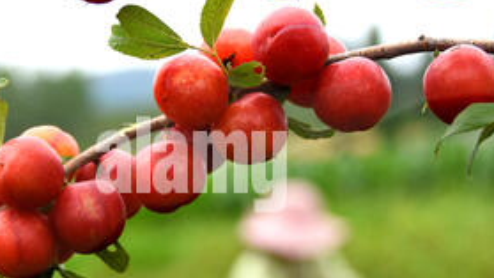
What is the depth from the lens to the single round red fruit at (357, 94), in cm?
62.6
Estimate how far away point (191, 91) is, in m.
0.623
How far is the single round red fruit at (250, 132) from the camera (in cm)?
62.5
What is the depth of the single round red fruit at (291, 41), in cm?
62.5
